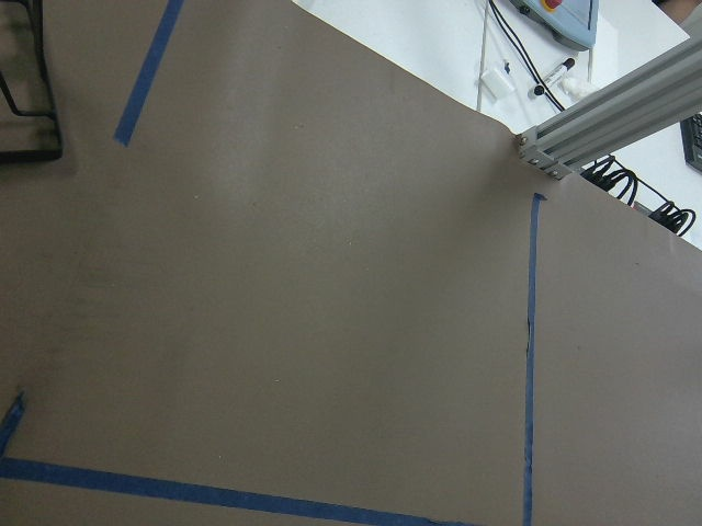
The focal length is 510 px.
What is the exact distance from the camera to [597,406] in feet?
1.729

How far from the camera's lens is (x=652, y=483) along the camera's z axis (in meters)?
0.541

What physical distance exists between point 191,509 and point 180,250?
0.164 metres

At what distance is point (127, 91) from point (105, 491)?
0.260 metres

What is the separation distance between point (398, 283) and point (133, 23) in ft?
0.932

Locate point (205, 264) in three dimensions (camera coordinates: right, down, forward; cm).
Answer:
(-10.1, -0.1, 35.3)

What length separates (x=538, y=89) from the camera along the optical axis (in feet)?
2.639

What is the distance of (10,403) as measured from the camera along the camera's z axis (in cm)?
27.7

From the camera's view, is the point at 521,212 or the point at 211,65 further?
the point at 521,212

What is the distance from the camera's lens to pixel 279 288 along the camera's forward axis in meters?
0.377

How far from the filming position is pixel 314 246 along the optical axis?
402 mm

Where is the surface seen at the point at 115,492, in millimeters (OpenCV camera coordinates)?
(-135, 130, 292)

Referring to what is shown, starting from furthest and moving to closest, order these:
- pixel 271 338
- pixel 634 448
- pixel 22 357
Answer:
1. pixel 634 448
2. pixel 271 338
3. pixel 22 357

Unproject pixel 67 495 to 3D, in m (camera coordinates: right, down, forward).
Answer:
(-0.157, 0.127, 0.280)

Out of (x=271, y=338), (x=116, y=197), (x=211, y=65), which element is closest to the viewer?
(x=116, y=197)

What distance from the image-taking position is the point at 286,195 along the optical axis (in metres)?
0.401

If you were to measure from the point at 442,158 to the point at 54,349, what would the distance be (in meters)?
0.367

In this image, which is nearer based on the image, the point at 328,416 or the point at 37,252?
the point at 37,252

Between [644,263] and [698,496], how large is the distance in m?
0.276

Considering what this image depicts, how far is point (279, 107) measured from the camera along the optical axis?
418 mm

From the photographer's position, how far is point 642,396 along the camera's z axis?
0.570 metres

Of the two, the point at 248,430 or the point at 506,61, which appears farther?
the point at 506,61

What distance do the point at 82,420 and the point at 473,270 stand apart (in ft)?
1.121
